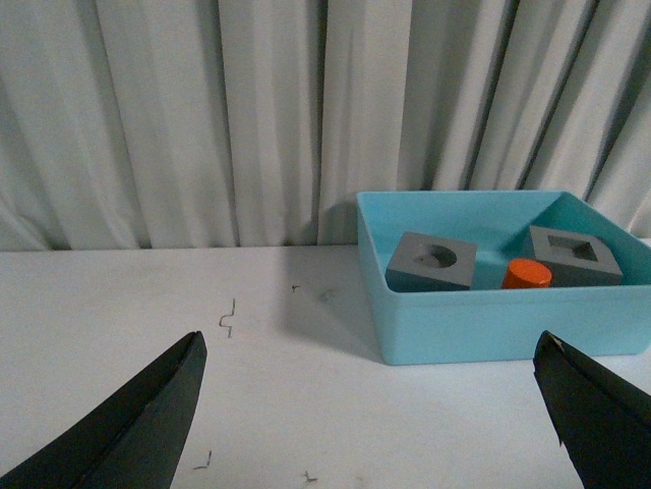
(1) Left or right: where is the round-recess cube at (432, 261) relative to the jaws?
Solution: right
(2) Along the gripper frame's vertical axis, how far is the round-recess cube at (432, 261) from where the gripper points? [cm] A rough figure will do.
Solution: 18 cm down
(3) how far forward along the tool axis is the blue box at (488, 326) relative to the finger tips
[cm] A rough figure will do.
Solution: about 23 cm
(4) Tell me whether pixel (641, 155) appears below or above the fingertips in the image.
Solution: above
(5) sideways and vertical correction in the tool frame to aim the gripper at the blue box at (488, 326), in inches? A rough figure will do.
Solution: 6 in to the right; 8 in down
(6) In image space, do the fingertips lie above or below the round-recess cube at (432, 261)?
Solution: below
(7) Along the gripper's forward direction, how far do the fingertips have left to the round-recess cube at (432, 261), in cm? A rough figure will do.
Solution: about 33 cm
